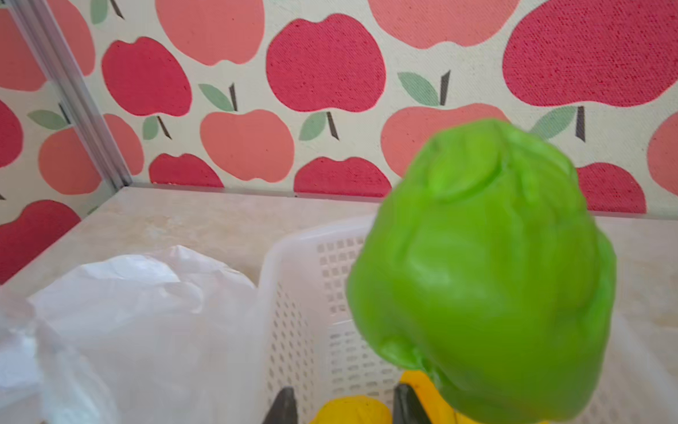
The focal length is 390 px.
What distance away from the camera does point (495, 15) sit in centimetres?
44.6

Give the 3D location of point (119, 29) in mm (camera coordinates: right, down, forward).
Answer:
(-365, -285, 625)

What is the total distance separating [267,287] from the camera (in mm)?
348

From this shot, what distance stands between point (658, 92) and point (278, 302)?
47.5cm

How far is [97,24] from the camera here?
0.63 m

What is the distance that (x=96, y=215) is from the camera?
2.331 feet

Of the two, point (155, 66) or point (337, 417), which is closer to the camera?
point (337, 417)

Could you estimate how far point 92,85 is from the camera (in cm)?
71.5

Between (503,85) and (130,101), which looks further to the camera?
(130,101)

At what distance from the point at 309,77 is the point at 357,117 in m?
0.09

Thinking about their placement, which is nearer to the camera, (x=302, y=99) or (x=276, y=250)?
(x=276, y=250)

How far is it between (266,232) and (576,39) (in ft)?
1.53

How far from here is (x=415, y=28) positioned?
483 mm

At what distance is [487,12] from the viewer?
447mm

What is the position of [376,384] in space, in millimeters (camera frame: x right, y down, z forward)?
(35, 150, 371)

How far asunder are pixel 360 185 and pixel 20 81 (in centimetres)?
60.5

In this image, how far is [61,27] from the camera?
661 millimetres

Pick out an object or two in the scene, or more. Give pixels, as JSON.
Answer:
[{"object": "green fruit", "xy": [484, 275]}]
